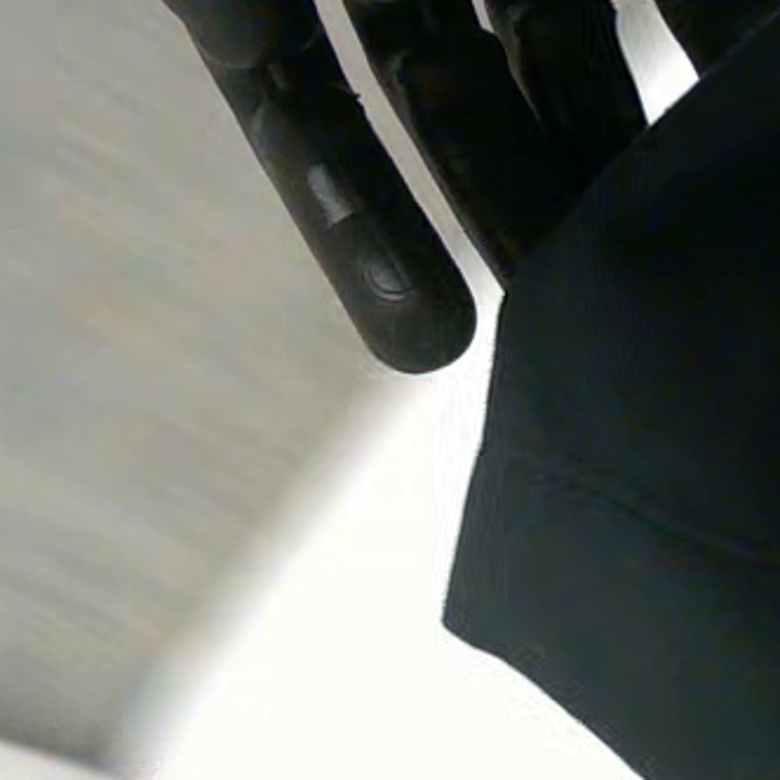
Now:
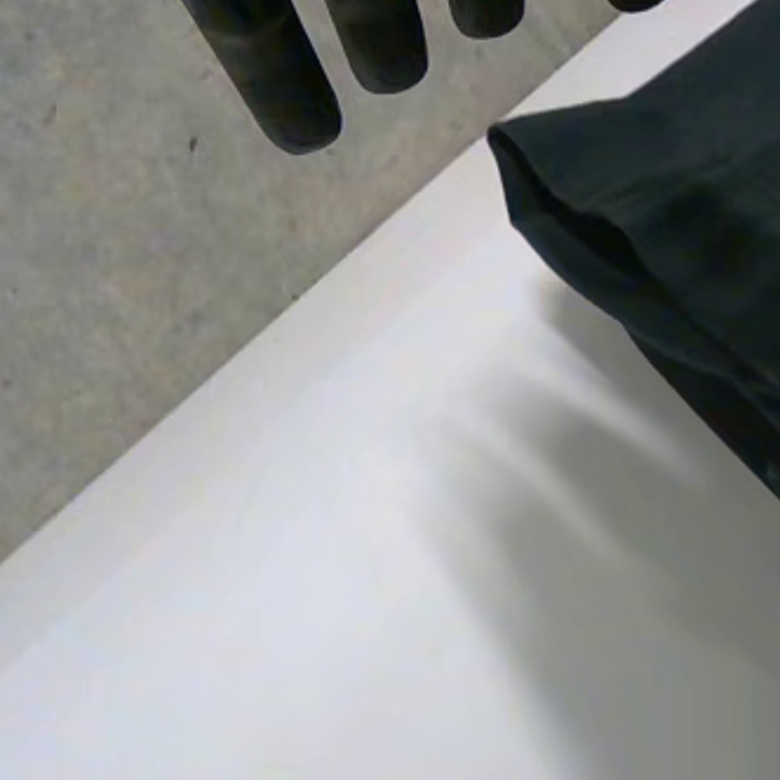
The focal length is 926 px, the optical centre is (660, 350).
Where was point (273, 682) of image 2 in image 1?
[440, 661]
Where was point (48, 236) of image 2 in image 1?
[164, 307]
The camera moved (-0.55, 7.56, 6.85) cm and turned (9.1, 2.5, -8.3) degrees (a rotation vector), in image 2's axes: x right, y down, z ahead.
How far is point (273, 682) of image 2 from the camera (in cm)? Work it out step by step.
Match in image 1: (440, 661)
Lens distortion: small
With the camera's turn undone = (440, 661) rotated by (-9.1, -2.5, 8.3) degrees = (323, 798)
Disparity in y = 798 − 682 = 116 px
Pixels from centre = 798 − 350 = 448 px
Depth = (focal length × move down − pixels from centre × move ahead) ÷ disparity = (926 × 7.56 − 448 × 6.85) ÷ 116 = (7000.56 − 3068.8) ÷ 116 = 3931.76 ÷ 116 = 33.9 cm
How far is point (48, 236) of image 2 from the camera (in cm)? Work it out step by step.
Match in image 1: (164, 307)
Lens distortion: small
With the camera's turn undone = (164, 307) rotated by (-9.1, -2.5, 8.3) degrees = (112, 379)
Disparity in y = 379 − 236 = 143 px
Pixels from centre = 379 − 350 = 29 px
Depth = (focal length × move down − pixels from centre × move ahead) ÷ disparity = (926 × 7.56 − 29 × 6.85) ÷ 143 = (7000.56 − 198.65) ÷ 143 = 6801.91 ÷ 143 = 47.6 cm
